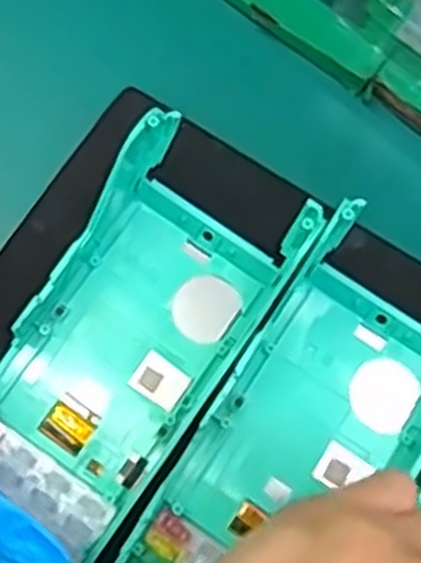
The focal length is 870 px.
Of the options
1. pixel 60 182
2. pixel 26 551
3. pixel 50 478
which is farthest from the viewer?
pixel 60 182

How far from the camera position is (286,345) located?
1.156 ft

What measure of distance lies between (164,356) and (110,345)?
0.022 metres

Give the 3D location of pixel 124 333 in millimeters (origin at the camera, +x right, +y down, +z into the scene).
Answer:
(-34, 20, 353)

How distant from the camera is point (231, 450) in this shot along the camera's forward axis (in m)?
0.343

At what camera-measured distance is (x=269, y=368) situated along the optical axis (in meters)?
0.350

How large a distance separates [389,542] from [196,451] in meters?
0.097

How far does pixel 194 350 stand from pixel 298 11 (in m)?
0.160

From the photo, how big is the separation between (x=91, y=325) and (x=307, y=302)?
87mm

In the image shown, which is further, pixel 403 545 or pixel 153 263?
pixel 153 263

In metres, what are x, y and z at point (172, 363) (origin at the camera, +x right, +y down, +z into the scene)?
(-0.015, 0.032, 0.352)

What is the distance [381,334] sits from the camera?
1.166 ft

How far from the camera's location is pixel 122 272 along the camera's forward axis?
35.8 cm

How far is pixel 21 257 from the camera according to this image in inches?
14.45

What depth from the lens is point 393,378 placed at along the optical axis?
352mm

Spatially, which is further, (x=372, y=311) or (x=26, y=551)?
(x=372, y=311)

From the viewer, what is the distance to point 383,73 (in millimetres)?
381

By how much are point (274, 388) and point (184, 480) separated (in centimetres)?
4.9

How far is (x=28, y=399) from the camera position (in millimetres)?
343

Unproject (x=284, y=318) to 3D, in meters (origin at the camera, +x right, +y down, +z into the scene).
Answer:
(0.030, 0.015, 0.354)

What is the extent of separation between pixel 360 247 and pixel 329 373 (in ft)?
0.185

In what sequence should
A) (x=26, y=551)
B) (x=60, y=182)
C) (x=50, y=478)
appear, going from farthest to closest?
(x=60, y=182), (x=50, y=478), (x=26, y=551)
